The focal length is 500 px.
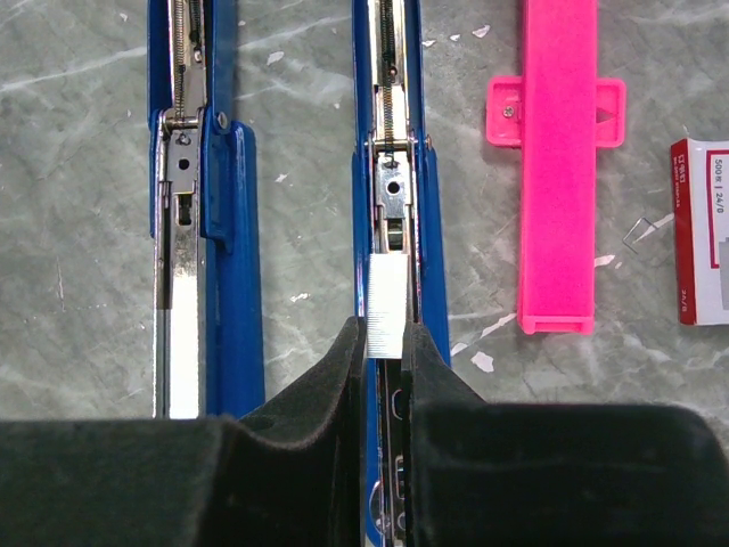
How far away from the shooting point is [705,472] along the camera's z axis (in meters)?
0.029

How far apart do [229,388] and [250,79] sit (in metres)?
0.120

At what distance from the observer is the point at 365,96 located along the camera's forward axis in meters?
0.178

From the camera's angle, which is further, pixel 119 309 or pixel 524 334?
pixel 119 309

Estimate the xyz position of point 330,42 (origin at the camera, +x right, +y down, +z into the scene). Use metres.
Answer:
(-0.013, -0.092, 0.197)

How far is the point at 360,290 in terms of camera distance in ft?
0.603

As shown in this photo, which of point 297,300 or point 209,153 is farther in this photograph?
point 297,300

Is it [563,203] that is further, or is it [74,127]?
[74,127]

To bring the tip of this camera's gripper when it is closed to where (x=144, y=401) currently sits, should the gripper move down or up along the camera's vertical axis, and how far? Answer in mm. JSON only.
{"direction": "down", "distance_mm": 32}

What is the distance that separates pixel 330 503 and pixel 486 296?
128mm

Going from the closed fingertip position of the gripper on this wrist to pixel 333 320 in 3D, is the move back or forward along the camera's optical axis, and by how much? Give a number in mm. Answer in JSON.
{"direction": "forward", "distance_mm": 42}

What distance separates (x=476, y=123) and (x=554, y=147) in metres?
0.034

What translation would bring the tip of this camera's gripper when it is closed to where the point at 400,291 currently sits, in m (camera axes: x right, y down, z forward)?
(0.002, -0.013, 0.002)

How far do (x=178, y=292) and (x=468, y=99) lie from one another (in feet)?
0.418

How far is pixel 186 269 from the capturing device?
0.563 ft

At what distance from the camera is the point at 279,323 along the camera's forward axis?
194mm

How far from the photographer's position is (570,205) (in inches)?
6.57

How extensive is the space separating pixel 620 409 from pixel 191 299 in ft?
0.516

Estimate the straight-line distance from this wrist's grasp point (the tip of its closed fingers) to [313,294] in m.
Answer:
0.053

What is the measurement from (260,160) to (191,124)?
3.0 centimetres

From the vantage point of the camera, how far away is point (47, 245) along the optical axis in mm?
208

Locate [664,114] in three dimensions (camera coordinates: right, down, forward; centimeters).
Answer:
(11.6, -6.1, 17.9)

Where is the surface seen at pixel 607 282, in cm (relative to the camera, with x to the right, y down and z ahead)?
(9.2, 0.3, 17.9)

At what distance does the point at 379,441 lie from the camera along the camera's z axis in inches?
5.96

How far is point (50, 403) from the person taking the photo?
0.670 feet
